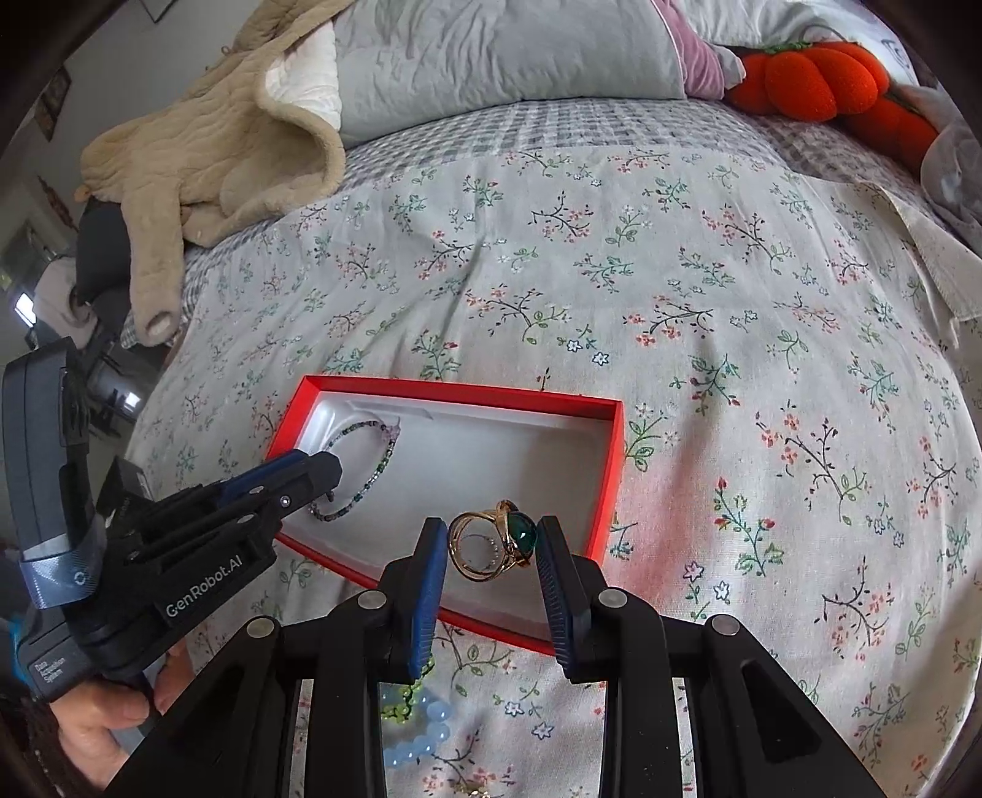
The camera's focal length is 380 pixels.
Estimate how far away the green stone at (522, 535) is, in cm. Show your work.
True size ~ 1.6 cm
Edges: (519, 512), (525, 559)
Apparent size = sqrt((525 - 519)**2 + (559 - 512)**2) = 47 px
Depth = focal length * true size / apparent size = 380 * 1.6 / 47 = 12.9 cm
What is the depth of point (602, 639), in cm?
6.9
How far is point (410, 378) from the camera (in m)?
0.243
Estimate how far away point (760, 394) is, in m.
0.171
